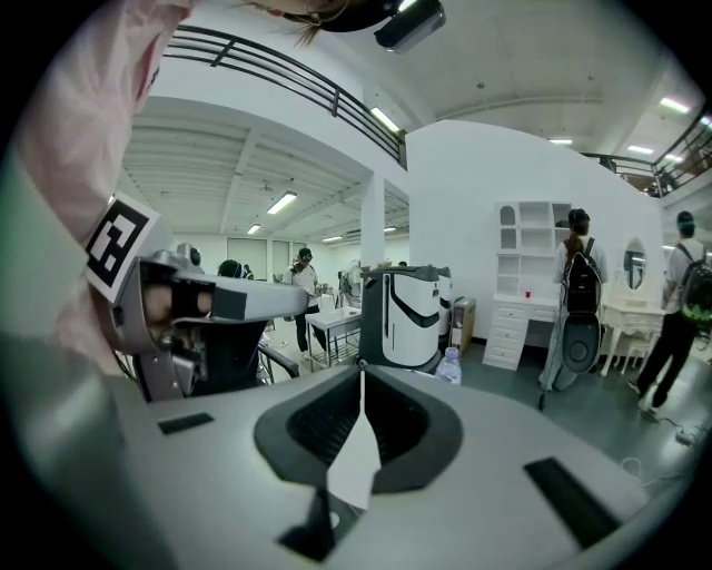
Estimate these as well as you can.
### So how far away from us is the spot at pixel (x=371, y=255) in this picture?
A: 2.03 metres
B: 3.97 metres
A

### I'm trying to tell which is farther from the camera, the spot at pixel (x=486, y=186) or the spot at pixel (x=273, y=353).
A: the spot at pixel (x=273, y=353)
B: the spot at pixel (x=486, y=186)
B

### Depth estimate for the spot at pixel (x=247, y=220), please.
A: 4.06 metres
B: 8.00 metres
A

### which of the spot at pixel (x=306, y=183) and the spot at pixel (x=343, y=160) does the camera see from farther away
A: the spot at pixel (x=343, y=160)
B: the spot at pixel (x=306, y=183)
B

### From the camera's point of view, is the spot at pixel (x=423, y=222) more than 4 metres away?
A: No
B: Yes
A

